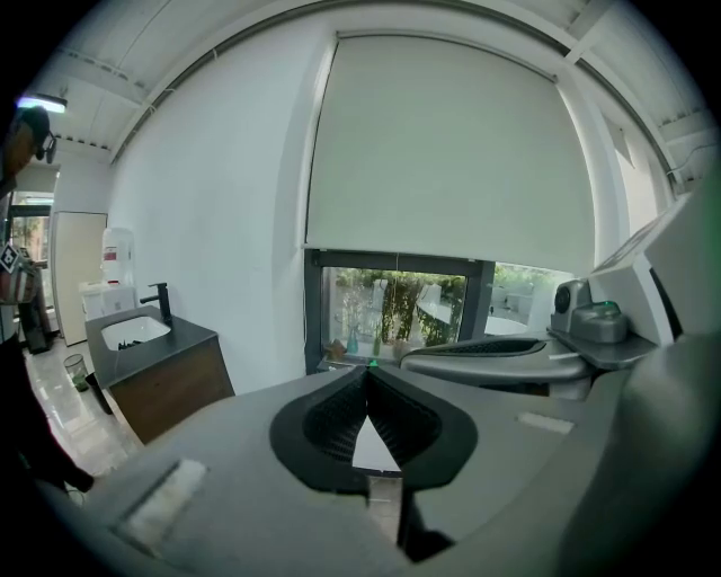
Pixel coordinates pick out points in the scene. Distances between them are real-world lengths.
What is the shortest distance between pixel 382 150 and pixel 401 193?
0.645 feet

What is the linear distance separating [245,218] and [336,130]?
51.9cm

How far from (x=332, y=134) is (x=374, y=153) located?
208 mm

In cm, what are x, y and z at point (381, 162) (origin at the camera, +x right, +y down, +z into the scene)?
(7.4, -47.0, 56.3)

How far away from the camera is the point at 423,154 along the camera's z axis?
536mm

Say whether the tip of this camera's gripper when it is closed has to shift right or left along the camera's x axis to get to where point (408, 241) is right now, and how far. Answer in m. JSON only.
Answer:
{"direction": "right", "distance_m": 0.161}

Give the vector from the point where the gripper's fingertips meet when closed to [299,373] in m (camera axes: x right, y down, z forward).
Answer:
(-0.298, 0.352, 0.599)

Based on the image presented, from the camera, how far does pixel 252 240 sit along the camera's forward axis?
0.48 meters

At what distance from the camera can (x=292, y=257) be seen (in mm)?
599

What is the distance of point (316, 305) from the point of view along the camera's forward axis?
31.67 inches

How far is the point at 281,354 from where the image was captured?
56.8 centimetres

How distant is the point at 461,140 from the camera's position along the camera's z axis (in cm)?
50.1

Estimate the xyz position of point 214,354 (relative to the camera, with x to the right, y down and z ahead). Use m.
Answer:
(-0.600, 0.280, 0.537)

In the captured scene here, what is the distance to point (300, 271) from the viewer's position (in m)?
0.67

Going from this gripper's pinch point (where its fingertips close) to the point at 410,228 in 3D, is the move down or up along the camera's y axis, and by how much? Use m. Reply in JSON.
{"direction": "up", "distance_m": 0.264}

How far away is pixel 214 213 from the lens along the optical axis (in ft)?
1.61

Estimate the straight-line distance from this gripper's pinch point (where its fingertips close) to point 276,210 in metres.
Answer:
0.53

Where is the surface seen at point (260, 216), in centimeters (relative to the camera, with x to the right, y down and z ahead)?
(-31.8, -21.8, 46.8)

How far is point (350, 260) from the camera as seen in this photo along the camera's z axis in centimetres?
72.0

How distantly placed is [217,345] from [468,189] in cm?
116.8

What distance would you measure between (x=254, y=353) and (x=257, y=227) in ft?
1.48

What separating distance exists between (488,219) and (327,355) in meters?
1.02
